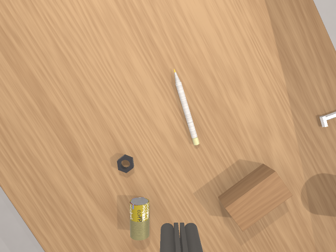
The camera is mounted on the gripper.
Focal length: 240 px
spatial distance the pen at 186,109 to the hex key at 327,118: 9.6 in
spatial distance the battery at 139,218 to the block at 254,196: 7.5 in
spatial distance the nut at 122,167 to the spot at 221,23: 11.5 in
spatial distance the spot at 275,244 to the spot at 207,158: 8.3 in
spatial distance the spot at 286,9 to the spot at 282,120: 7.2 in
